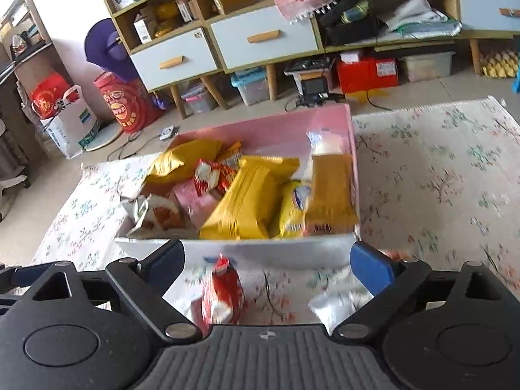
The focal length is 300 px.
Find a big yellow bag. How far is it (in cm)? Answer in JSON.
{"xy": [244, 213], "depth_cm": 27.2}
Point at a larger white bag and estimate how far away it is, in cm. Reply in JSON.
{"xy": [74, 127], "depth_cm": 145.5}
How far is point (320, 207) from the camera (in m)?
0.23
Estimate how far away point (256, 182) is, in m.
0.29
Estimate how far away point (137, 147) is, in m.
1.31
